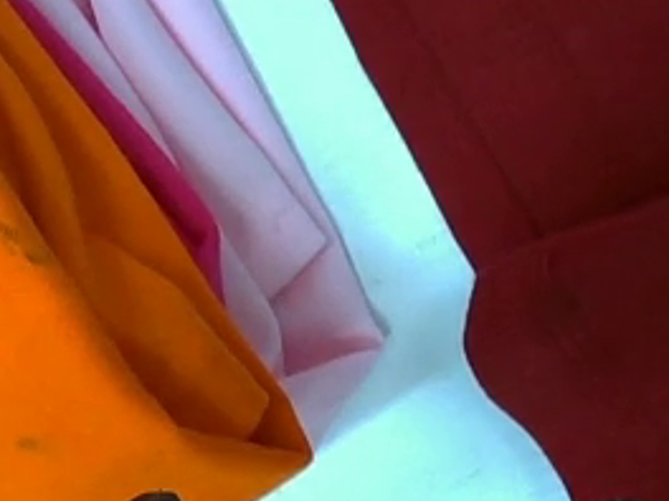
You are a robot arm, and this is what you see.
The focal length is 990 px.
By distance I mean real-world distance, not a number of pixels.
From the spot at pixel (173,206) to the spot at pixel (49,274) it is 5 centimetres.
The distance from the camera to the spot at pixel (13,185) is 19 centimetres.
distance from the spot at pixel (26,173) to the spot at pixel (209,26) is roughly 6 centimetres
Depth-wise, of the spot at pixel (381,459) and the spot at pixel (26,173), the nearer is the spot at pixel (26,173).
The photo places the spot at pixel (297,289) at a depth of 24 centimetres.
